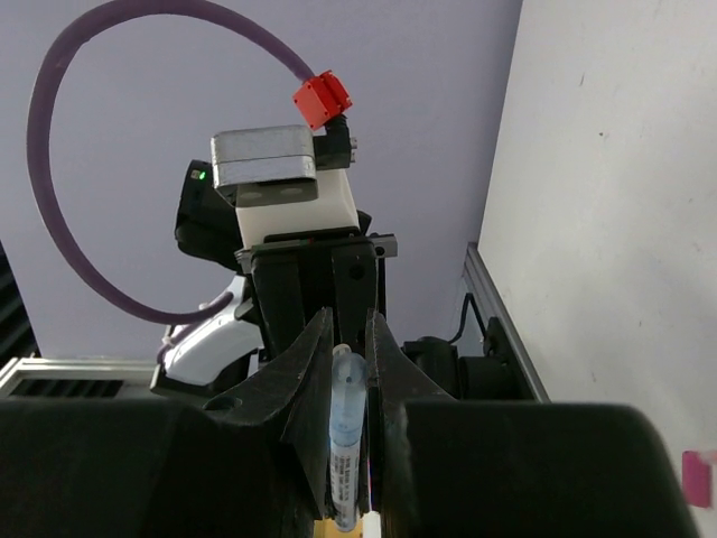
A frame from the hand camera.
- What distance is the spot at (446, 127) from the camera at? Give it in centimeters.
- 70.3 centimeters
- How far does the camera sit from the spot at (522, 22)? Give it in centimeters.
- 57.8 centimeters
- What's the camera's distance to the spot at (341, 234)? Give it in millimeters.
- 225 millimeters
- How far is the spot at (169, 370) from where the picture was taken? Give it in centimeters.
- 47.5 centimeters
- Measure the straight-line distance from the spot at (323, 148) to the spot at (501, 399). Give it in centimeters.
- 47.1 centimeters
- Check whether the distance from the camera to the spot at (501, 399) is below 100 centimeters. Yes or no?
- yes
